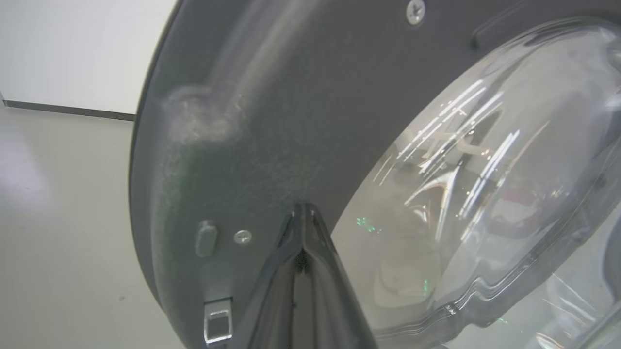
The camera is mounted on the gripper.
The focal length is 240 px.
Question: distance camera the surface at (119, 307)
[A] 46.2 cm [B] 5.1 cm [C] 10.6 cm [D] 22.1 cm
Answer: A

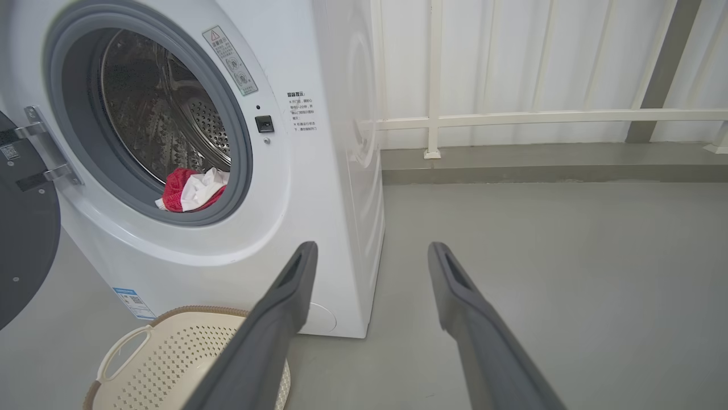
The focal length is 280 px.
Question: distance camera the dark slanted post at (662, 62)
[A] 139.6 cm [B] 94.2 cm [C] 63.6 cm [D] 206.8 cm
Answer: B

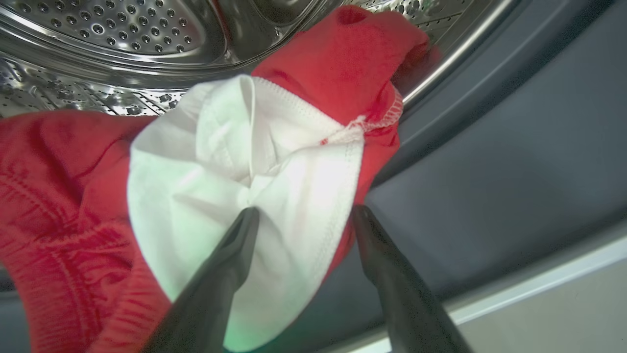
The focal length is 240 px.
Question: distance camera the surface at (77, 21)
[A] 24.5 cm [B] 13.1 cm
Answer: A

